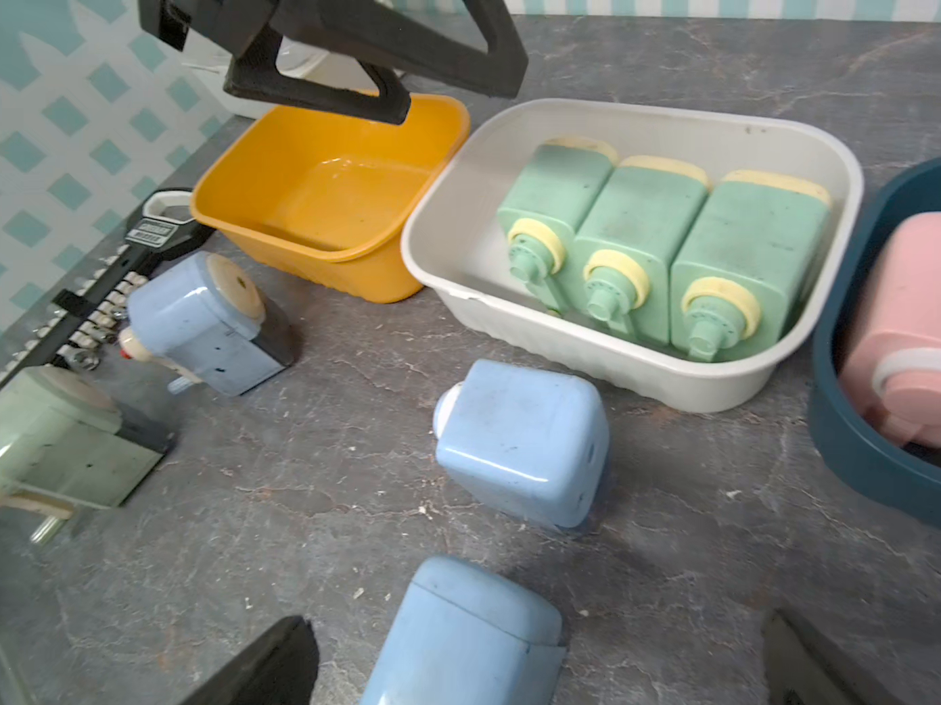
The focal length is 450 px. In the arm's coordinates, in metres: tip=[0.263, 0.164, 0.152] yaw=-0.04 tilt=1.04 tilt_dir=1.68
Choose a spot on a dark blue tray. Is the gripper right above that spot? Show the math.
Dark blue tray: pixel (877, 464)
Where the gripper would land: (608, 678)
Gap right in the image ≈ 0.116 m
Gap up in the image ≈ 0.067 m
Image right, in the arm's axes = (cos(yaw), sin(yaw)) = (cos(-0.04), sin(-0.04)) = (0.999, -0.040)
Image up, in the arm's axes = (-sin(yaw), cos(yaw)) = (0.040, 0.999)
Move = gap right × image right + gap up × image up = 0.116 × (0.999, -0.040) + 0.067 × (0.040, 0.999) = (0.119, 0.062) m
Goal = tip + move = (0.263, 0.164) + (0.119, 0.062) = (0.382, 0.226) m
Distance to move = √(0.119² + 0.062²) = 0.134 m
Lined up (within 0.02 m)? 0.134 ≥ 0.02, so no
